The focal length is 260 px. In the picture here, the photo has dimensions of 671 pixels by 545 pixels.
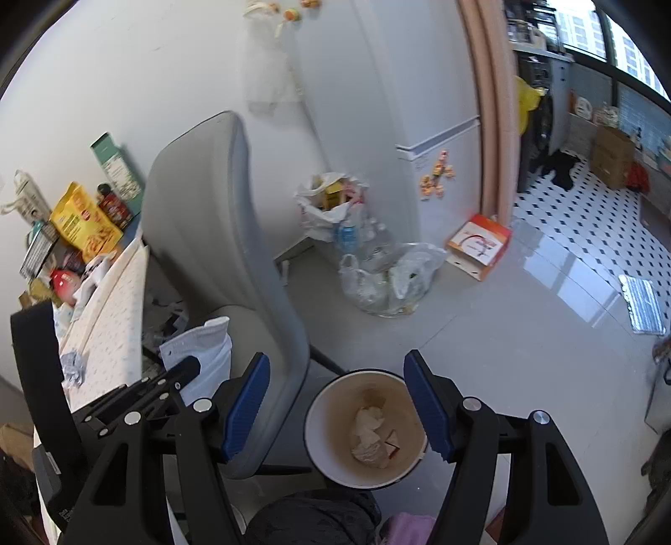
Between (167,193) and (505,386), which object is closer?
(167,193)

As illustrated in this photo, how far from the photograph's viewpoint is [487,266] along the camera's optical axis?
3.010 ft

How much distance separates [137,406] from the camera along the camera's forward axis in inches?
4.19

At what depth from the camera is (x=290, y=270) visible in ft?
4.363

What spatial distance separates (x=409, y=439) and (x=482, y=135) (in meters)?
1.105

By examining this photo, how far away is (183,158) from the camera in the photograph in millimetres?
440

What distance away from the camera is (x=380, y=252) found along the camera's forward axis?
104.1cm

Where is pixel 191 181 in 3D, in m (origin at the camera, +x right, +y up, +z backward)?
(-0.309, 0.228, -0.458)

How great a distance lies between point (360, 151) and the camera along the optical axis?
0.840 metres

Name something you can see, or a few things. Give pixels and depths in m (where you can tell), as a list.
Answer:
- round white bin (365, 428): 0.610 m
- clear plastic bag (390, 281)
- white bag (331, 206)
- crumpled grey wrapper (74, 367)
- grey chair (218, 252)

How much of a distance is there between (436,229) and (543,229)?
0.712 metres

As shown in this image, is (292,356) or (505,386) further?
(505,386)

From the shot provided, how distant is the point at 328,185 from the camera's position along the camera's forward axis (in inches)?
40.14

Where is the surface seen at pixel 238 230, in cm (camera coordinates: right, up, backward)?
(-13.0, 7.7, -32.4)

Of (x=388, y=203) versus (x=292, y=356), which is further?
(x=388, y=203)

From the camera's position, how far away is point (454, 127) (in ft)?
2.260

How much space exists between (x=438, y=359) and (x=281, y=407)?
60.1 cm

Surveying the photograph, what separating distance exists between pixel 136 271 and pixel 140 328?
16.5 centimetres
